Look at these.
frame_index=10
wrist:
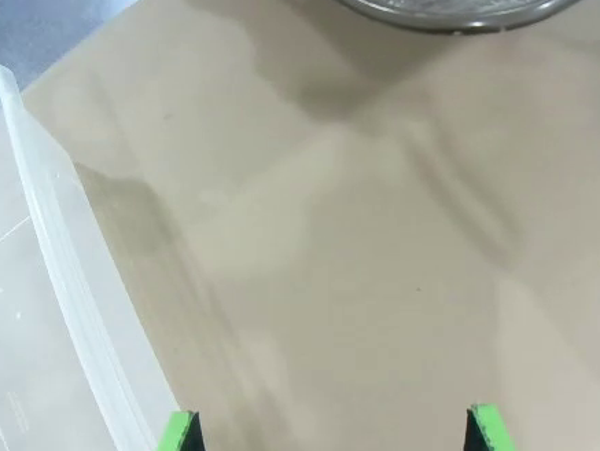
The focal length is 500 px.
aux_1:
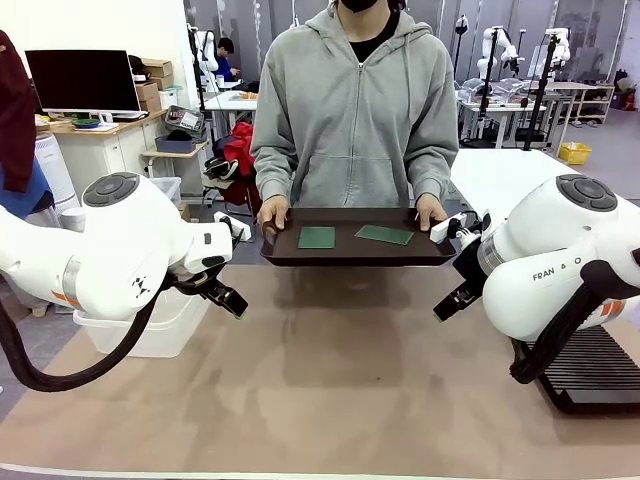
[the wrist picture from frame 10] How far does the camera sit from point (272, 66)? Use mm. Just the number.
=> 308
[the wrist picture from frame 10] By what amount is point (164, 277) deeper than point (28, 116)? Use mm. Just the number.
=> 55
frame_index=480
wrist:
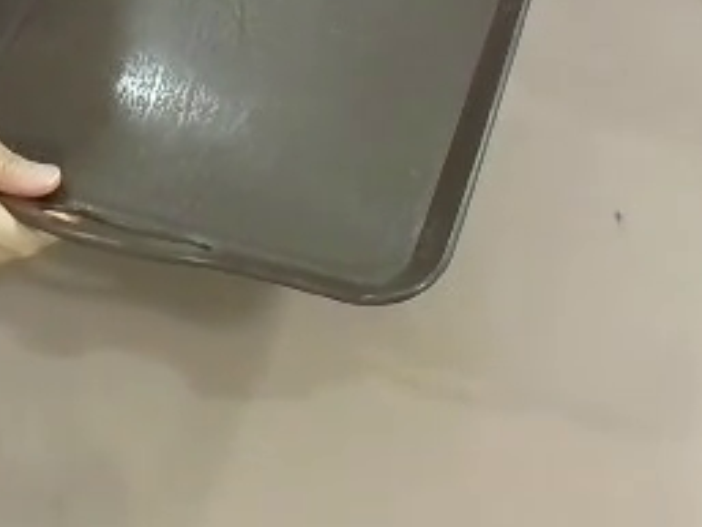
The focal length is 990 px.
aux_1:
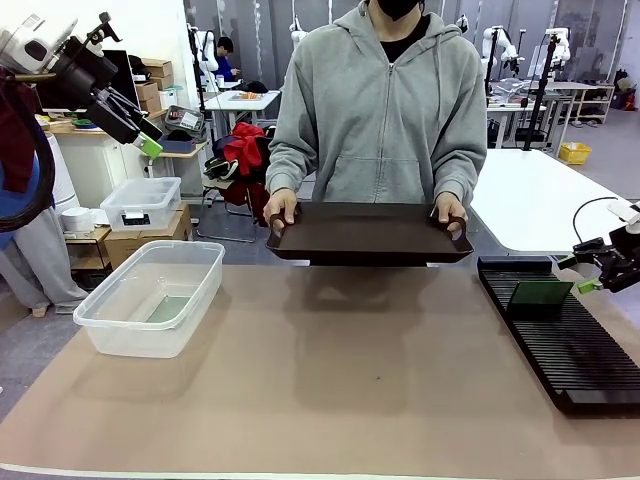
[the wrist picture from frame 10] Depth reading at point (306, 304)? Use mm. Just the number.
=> 264
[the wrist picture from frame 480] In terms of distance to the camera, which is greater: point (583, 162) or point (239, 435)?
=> point (583, 162)
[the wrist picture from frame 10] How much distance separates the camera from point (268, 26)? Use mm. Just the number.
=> 317
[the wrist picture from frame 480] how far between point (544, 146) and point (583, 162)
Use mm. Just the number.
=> 29
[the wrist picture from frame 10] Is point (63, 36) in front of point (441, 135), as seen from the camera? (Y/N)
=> N
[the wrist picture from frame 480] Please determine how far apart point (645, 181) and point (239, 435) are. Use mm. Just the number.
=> 333
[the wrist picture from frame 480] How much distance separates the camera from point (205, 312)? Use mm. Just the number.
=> 619
